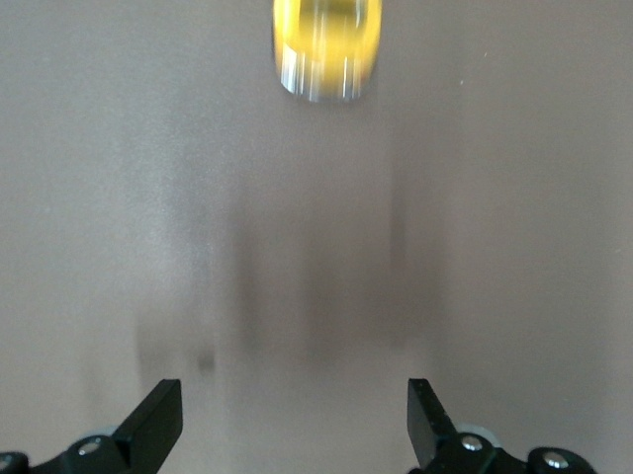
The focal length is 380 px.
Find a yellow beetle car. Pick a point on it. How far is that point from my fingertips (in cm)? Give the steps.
Where the fingertips would meet: pixel (295, 386), depth ≈ 16.4 cm
Yellow beetle car: pixel (326, 39), depth ≈ 15.3 cm
Forward = object depth - fingertip depth = 15.3 - 16.4 = -1.1 cm
Right of the fingertips ≈ 1.3 cm
Down from the fingertips ≈ -14.3 cm
Straight-line distance = √(forward² + right² + down²) = √((-1.1)² + 1.3² + (-14.3)²) = 14.4 cm
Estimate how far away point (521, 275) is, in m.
0.202
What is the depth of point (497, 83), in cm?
19.0
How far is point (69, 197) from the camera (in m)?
0.163
